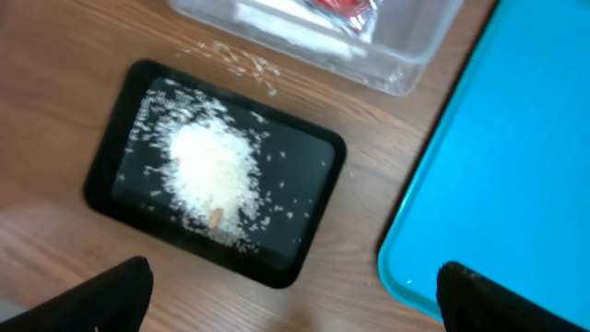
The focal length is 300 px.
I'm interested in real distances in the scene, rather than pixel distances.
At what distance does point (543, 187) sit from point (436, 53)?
203mm

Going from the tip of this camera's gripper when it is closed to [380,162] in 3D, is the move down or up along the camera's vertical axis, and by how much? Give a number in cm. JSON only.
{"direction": "up", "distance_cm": 3.9}

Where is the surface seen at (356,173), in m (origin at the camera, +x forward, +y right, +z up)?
(0.367, 0.073, -0.008)

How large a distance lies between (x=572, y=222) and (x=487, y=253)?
4.09 inches

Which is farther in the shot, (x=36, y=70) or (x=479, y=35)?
(x=36, y=70)

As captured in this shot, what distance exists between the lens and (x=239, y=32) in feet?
1.21

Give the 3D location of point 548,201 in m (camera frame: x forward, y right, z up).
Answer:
(0.350, 0.298, -0.040)

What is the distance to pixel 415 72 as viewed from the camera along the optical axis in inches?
13.86

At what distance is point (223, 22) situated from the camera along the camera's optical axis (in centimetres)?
36.4

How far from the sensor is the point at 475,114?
35.4 centimetres

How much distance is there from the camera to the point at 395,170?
0.36 meters

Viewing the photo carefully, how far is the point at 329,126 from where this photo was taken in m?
0.37

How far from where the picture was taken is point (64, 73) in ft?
1.27

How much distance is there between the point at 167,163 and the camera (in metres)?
0.38

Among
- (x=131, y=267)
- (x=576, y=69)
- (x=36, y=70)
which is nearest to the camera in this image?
(x=131, y=267)

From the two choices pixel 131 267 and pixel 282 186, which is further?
pixel 282 186

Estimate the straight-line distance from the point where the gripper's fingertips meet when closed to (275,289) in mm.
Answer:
300

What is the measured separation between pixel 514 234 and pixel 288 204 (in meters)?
0.27

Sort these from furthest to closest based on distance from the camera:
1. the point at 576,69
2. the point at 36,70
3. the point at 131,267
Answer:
the point at 36,70, the point at 576,69, the point at 131,267

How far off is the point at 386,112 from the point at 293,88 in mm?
117

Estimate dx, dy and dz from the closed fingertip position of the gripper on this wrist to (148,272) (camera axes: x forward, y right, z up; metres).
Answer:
(-0.002, -0.046, 0.001)

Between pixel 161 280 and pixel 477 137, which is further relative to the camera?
pixel 161 280

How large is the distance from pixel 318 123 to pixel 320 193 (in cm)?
8.6

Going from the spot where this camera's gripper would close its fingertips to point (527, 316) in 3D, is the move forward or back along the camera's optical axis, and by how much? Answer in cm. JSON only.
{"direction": "back", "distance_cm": 3.4}

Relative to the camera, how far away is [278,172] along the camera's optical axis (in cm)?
36.9

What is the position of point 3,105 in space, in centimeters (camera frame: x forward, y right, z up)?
(39.3, -38.8, 8.2)

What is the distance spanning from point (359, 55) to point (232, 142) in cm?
18.4
